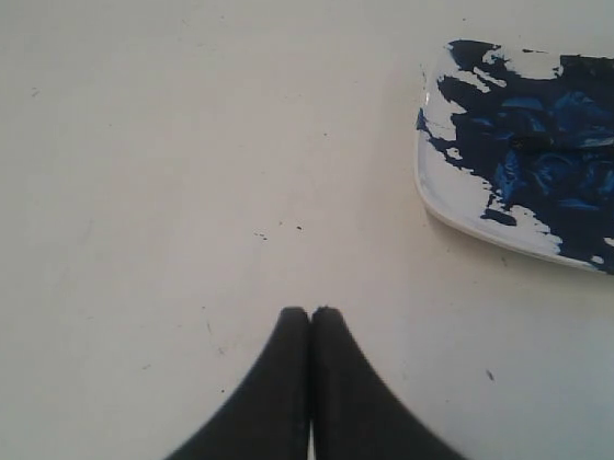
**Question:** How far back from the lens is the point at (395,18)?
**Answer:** Approximately 53.3cm.

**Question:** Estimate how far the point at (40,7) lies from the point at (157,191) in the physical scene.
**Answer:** Roughly 33.3cm.

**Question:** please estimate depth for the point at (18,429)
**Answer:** That's 23.7cm.

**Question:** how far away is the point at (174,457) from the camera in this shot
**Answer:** I'd say 6.5cm.

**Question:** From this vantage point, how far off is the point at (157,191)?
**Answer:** That's 34.4cm.

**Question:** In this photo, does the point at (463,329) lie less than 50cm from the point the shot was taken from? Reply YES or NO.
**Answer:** YES

